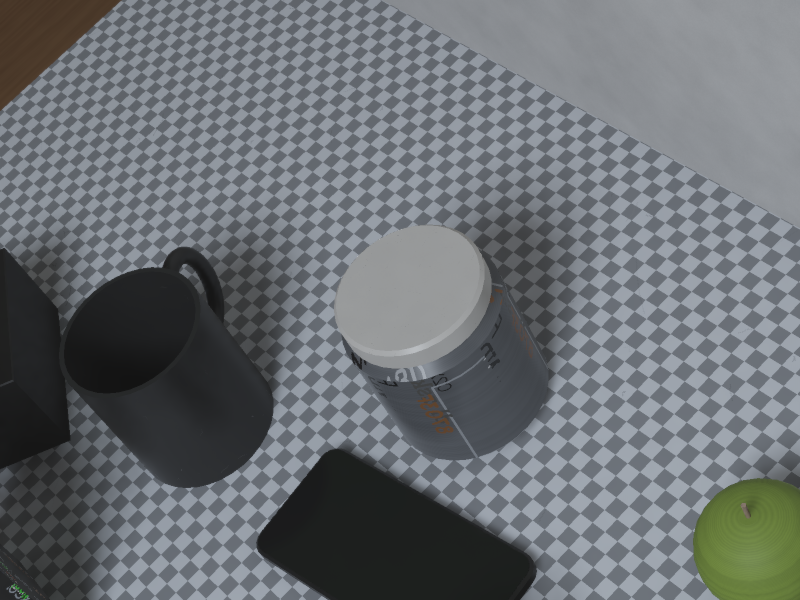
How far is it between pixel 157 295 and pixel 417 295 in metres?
0.18

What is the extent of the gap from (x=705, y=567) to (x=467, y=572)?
5.45 inches

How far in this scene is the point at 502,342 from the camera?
0.94 metres

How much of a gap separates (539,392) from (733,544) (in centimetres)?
17.3

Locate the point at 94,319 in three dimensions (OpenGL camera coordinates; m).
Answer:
(-0.171, -0.011, -1.032)

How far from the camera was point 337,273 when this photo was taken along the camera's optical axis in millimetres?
1101

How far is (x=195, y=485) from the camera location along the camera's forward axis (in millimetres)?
1043

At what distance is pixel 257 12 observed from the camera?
4.170 feet

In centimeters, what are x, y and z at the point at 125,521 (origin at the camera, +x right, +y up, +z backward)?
(-15.6, -12.6, -104.9)

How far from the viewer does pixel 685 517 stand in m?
0.92

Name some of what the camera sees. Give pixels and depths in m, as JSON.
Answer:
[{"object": "phone", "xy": [386, 541], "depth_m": 0.966}]

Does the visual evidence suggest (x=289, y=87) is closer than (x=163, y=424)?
No

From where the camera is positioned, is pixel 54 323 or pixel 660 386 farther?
pixel 54 323

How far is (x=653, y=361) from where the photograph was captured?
3.216ft

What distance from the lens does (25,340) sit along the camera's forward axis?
1094 mm

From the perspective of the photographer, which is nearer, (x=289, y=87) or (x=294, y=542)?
(x=294, y=542)

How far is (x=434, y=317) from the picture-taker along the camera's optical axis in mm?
915

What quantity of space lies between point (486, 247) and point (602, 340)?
4.15 inches
